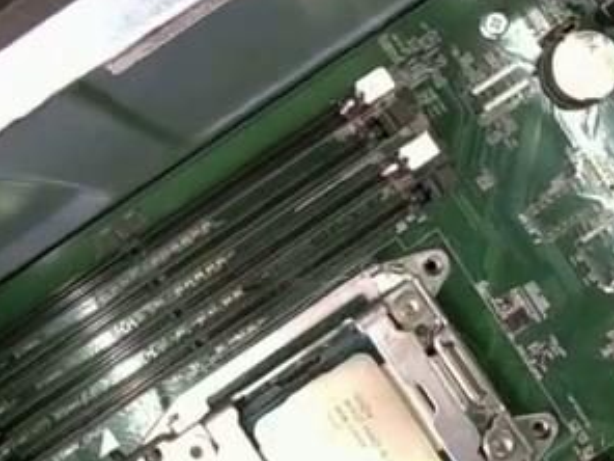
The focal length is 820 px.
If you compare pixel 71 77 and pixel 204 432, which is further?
pixel 204 432

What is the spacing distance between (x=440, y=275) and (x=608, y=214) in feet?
0.168

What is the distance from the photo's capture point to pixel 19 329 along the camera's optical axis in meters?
0.228

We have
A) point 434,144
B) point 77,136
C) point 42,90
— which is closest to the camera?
point 42,90

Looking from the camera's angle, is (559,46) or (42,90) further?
(559,46)

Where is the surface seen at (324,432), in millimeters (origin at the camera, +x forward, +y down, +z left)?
(222, 55, -5)

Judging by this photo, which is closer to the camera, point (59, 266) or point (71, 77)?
point (71, 77)

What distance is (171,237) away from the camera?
0.227 metres

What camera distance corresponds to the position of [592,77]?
0.223m

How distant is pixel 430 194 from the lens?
21.5 centimetres

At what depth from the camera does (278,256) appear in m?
0.228

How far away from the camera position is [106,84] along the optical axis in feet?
0.426

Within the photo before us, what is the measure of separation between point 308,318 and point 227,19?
0.110 m

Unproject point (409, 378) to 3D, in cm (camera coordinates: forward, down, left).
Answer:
(22.3, 4.0, -2.8)

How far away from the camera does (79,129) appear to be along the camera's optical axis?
0.145m

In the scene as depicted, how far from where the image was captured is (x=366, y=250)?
0.753ft

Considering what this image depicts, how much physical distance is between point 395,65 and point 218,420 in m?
0.109

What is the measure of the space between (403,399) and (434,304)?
0.090 feet

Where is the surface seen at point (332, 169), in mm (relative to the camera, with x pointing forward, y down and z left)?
(226, -17, -7)

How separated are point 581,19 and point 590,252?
66mm

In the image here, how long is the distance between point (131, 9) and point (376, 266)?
0.153 m

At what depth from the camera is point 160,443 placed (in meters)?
0.229

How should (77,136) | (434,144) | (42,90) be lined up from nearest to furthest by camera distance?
1. (42,90)
2. (77,136)
3. (434,144)
